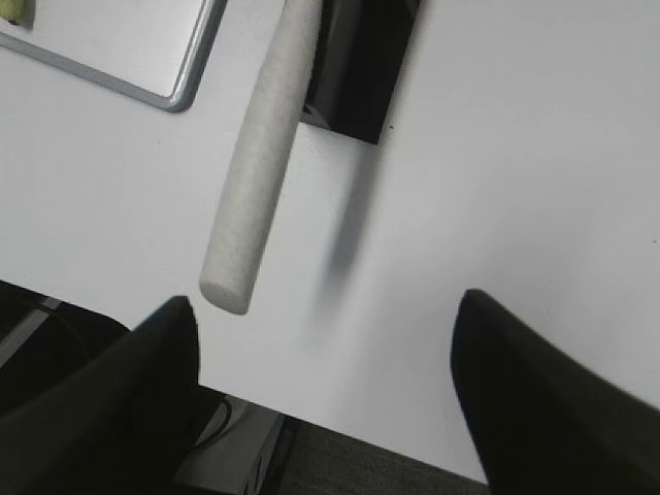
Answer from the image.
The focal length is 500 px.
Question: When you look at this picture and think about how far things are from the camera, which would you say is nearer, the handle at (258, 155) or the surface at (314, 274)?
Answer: the handle at (258, 155)

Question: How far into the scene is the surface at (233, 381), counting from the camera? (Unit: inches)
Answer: 13.3in

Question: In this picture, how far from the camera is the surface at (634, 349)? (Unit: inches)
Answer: 12.5in

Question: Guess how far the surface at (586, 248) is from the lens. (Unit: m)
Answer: 0.314m

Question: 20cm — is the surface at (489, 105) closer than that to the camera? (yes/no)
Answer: no

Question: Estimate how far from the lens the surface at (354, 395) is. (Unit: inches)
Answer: 13.1in

